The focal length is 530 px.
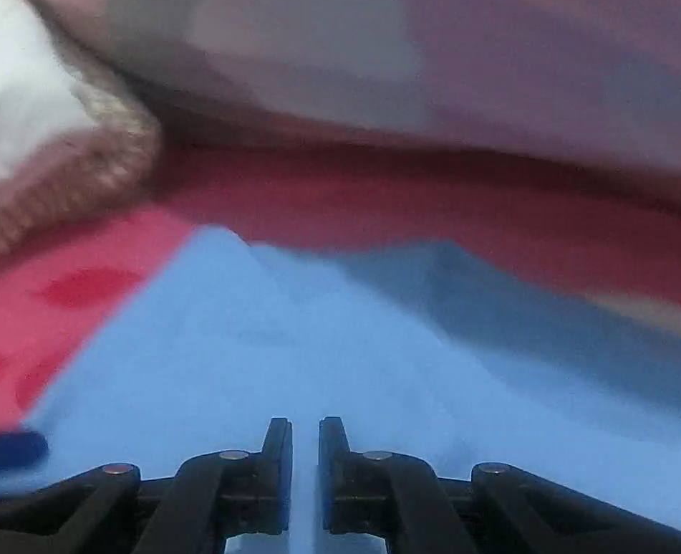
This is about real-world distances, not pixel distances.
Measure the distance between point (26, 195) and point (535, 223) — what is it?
0.277m

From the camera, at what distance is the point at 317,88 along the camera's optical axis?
0.742 feet

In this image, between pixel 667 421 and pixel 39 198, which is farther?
pixel 39 198

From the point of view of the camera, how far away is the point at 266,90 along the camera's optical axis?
24.3 centimetres

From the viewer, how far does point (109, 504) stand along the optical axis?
7.0 cm

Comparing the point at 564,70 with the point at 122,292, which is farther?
the point at 122,292

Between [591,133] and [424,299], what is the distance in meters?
0.095

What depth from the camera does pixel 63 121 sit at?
25.6 cm

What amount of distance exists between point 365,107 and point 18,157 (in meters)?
0.182

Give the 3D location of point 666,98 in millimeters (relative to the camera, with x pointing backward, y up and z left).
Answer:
(-149, 61, -110)

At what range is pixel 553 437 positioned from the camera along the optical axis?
6.65 inches

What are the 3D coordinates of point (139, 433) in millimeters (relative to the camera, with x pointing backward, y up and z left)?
(-166, -52, 67)

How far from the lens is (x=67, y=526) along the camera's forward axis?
0.063m

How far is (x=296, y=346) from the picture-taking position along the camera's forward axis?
0.197 meters

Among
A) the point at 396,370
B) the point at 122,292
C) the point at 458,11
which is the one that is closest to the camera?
the point at 458,11

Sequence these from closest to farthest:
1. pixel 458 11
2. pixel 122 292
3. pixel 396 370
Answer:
pixel 458 11
pixel 396 370
pixel 122 292

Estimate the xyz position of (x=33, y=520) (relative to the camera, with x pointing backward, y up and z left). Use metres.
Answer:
(-0.064, -0.036, 0.045)

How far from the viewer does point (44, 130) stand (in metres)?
0.249

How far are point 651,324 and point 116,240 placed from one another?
26.3 centimetres

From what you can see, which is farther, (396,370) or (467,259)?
(467,259)

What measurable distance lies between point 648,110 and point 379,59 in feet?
0.334

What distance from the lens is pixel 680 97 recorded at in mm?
145

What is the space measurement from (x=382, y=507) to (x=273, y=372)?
10.8 centimetres
